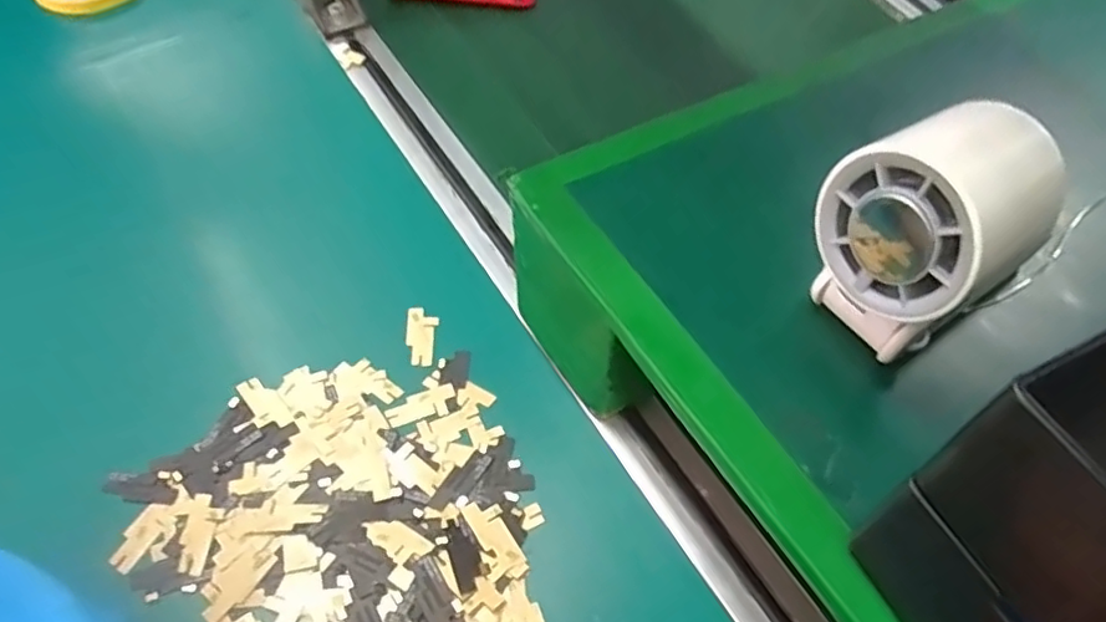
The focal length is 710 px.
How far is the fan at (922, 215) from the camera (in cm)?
26.7
